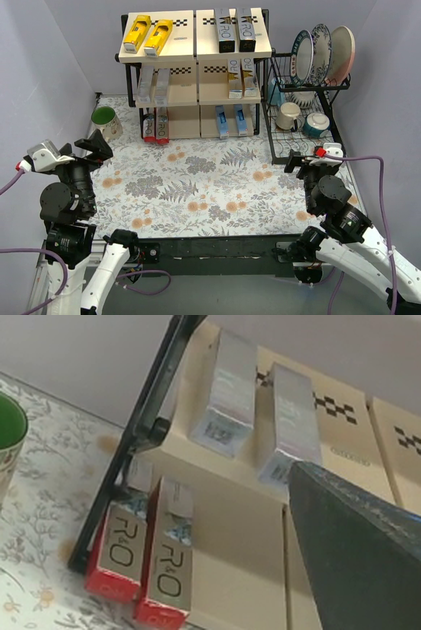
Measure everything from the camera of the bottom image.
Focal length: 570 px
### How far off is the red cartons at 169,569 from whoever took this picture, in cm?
60.4 centimetres

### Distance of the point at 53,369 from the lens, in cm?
81.0 centimetres

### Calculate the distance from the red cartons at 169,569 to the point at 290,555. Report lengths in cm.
22.0 centimetres

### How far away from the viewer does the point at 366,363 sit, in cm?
77.2 centimetres

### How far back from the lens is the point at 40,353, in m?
0.796 metres

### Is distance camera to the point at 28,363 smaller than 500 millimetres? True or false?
False

